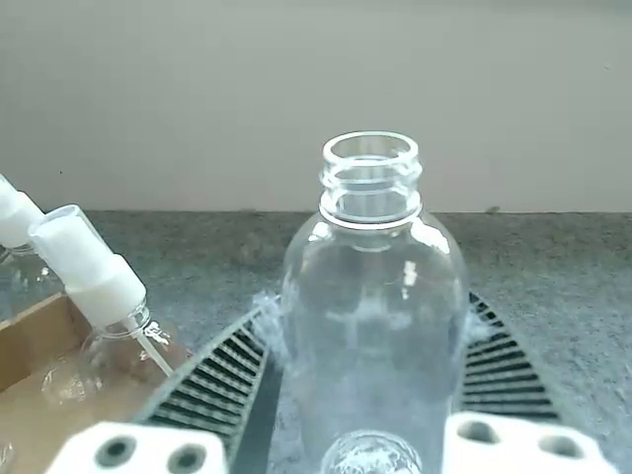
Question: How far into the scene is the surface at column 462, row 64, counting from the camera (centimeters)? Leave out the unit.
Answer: 41.4

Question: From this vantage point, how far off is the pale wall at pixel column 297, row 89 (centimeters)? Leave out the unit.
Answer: 41.7

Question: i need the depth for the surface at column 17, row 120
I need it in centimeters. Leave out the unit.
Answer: 41.8

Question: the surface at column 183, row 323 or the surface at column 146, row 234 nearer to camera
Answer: surface at column 183, row 323

